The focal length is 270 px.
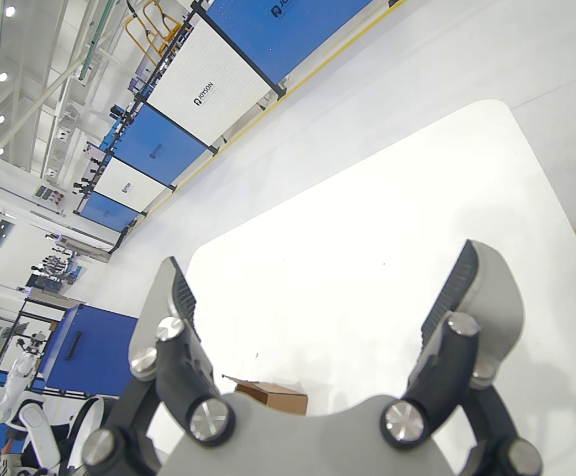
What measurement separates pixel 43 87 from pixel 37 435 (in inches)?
185.68

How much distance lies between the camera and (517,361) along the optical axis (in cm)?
24.8

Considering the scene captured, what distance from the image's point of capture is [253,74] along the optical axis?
309.4cm

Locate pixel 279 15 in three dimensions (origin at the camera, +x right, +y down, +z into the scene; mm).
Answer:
(-73, -2173, 2554)

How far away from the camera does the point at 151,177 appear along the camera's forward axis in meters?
4.769

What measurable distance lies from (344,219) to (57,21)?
4997mm

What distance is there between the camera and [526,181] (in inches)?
12.51

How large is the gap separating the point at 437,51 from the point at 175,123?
10.854 feet

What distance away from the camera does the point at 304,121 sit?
2.497 m

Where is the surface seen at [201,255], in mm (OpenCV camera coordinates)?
(-296, 59, 967)

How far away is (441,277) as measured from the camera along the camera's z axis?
0.342m

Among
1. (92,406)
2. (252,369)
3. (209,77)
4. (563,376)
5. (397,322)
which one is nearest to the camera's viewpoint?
(563,376)

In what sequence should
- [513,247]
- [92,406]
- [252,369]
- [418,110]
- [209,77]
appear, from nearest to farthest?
[513,247], [252,369], [418,110], [92,406], [209,77]

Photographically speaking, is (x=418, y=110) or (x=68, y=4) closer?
(x=418, y=110)

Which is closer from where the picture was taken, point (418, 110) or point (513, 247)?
point (513, 247)

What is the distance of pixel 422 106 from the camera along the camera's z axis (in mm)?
1465

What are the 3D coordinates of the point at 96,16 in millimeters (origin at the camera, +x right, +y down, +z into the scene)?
(-2423, -2788, 3264)

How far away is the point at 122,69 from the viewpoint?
3860mm

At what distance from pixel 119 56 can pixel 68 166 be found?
2.763 metres

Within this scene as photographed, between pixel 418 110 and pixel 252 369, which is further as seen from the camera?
pixel 418 110

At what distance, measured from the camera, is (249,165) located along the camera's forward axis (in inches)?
116.46

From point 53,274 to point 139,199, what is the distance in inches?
101.97

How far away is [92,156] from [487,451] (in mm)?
5987
